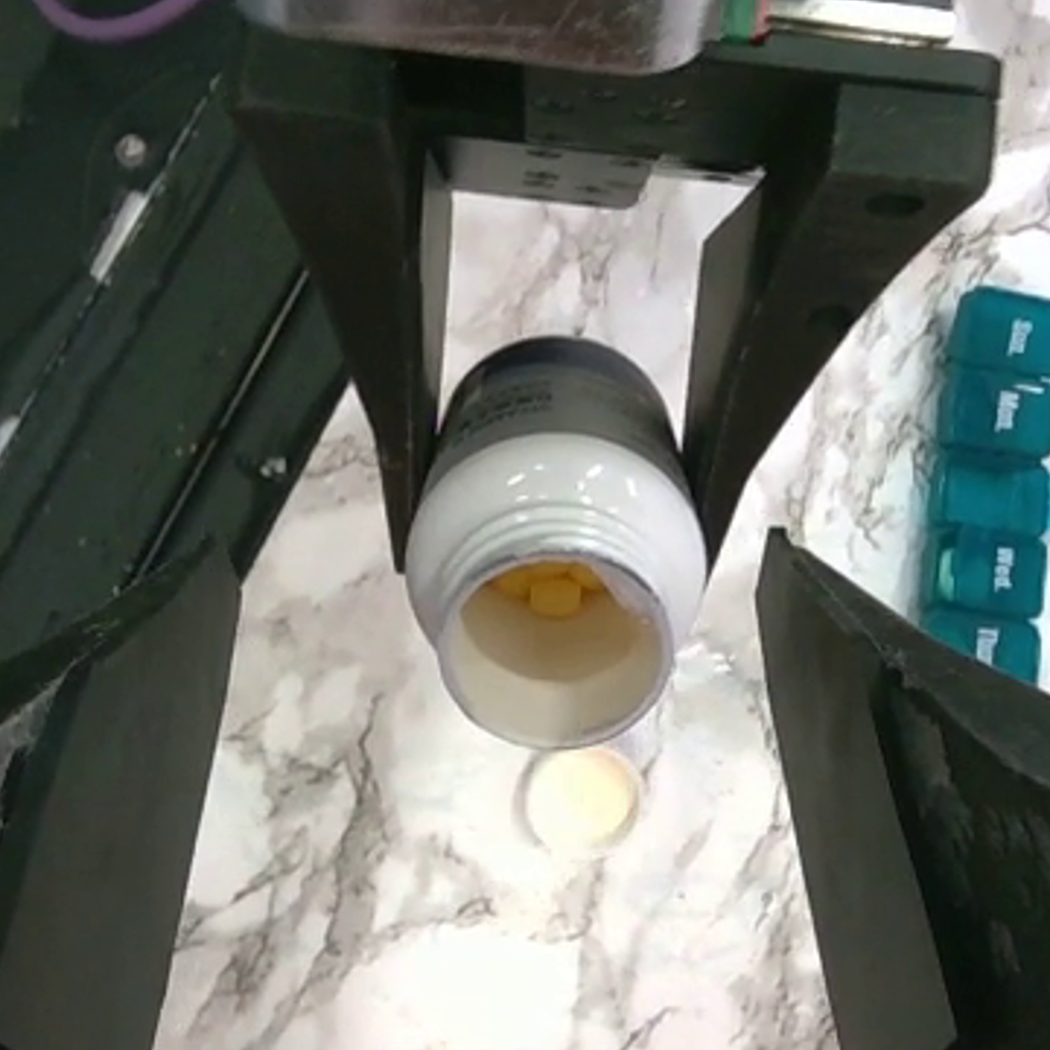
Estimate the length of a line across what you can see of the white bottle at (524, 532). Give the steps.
Actual size ≈ 4.8 cm
Opposite edges: (420, 501), (702, 587)
Size in pixels = √((702 - 420)² + (587 - 501)²) = 295 px
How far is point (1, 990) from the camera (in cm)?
8.5
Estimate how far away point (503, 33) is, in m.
0.096
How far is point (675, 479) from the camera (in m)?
0.196
